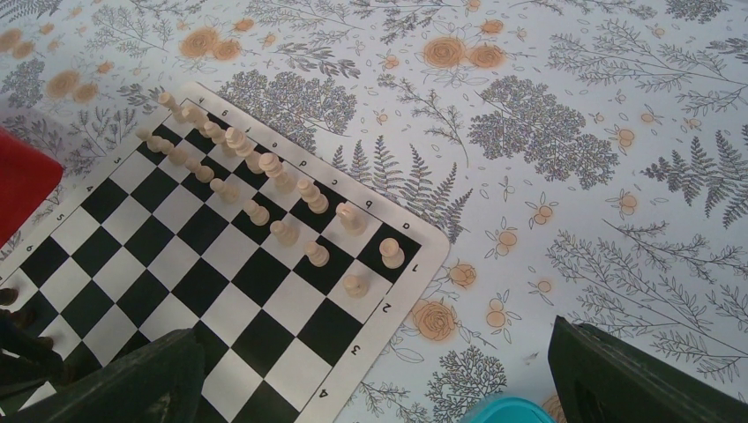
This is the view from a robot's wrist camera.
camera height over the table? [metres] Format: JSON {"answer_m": 0.285}
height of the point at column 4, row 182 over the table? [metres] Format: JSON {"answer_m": 0.037}
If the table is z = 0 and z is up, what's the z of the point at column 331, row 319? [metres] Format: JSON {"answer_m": 0.000}
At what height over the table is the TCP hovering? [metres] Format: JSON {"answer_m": 0.185}
